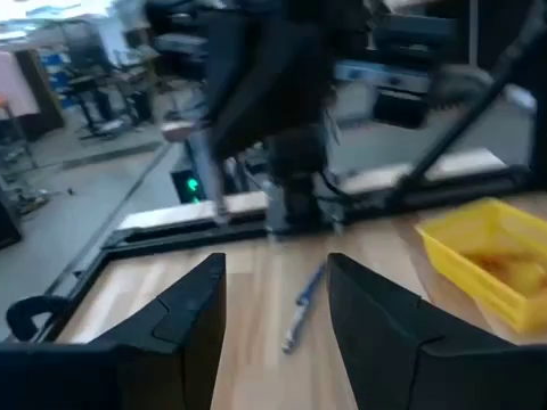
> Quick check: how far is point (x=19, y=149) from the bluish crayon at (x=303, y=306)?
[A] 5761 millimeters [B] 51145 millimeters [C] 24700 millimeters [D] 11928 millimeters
A
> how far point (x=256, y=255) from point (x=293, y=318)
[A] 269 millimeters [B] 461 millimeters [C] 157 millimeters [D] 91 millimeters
C
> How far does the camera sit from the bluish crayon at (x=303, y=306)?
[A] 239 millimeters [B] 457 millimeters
B
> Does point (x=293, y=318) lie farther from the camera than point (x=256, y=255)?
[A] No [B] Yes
A
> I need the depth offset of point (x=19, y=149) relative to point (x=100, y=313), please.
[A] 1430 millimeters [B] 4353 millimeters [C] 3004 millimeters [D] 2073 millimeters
B
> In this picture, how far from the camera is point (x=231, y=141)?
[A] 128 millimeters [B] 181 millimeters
B
